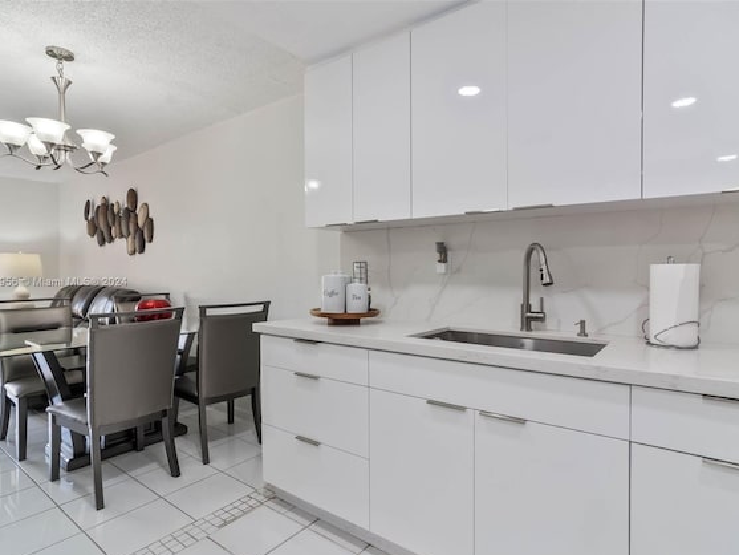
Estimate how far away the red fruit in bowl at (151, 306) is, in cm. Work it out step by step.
Endpoints: (136, 309), (171, 306)
Actual size ≈ 24.7 cm
Size in pixels = √((171 - 136)² + (309 - 306)²) = 35 px
Focal length ≈ 410 px
Depth = focal length × actual size / size in pixels = 410 × 24.7 / 35 = 289.3 cm
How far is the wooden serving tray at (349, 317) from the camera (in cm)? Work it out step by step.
Endpoints: (310, 313), (379, 314)
Actual size ≈ 33.9 cm
Size in pixels = √((379 - 310)² + (314 - 313)²) = 69 px
Depth = focal length × actual size / size in pixels = 410 × 33.9 / 69 = 201.4 cm
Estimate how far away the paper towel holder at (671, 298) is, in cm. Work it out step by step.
Endpoints: (669, 258), (668, 347)
Actual size ≈ 30.9 cm
Size in pixels = √((669 - 668)² + (347 - 258)²) = 89 px
Depth = focal length × actual size / size in pixels = 410 × 30.9 / 89 = 142.3 cm
